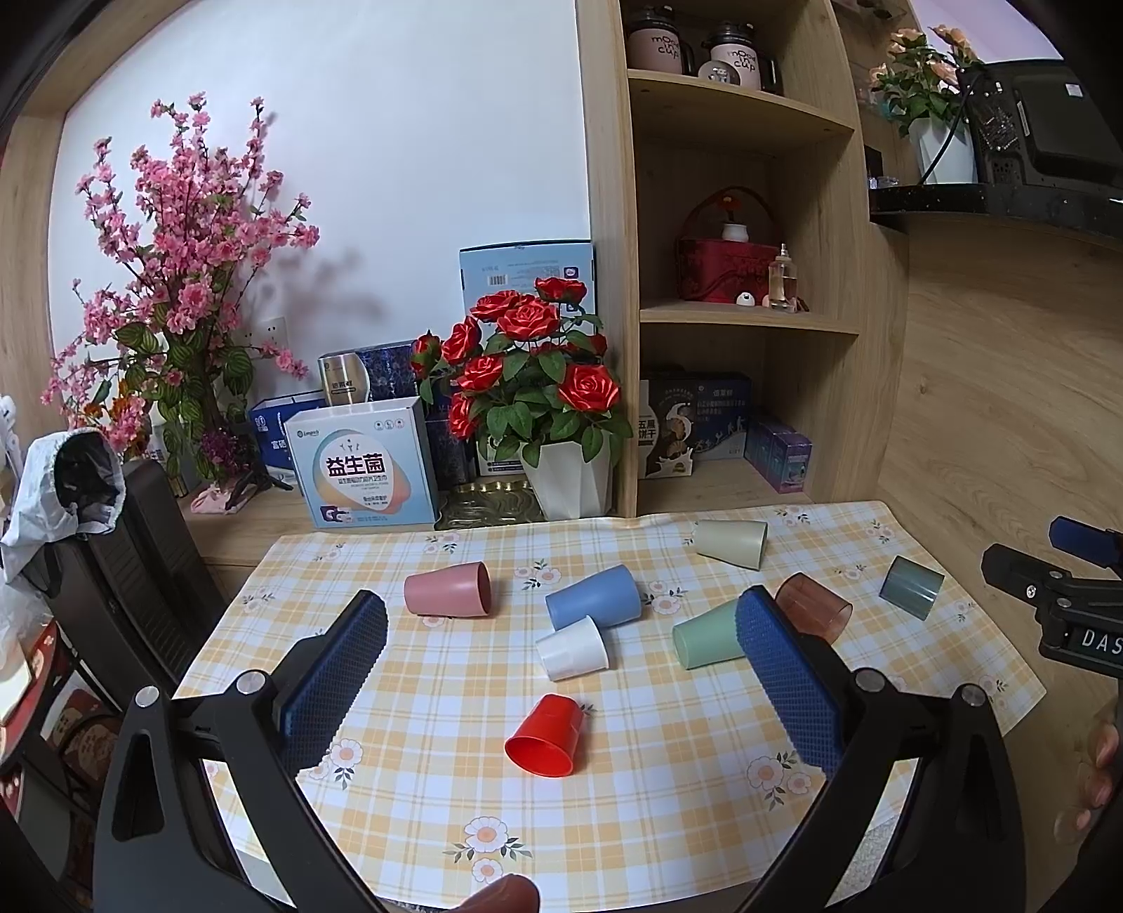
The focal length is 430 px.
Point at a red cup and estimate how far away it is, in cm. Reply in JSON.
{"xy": [546, 727], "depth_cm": 32.9}
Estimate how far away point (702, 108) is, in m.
0.496
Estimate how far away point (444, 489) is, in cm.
91.8
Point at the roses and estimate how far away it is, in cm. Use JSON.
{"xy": [534, 366], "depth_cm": 56.0}
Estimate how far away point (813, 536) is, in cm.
64.8
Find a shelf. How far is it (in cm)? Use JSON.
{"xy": [745, 317], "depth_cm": 57.6}
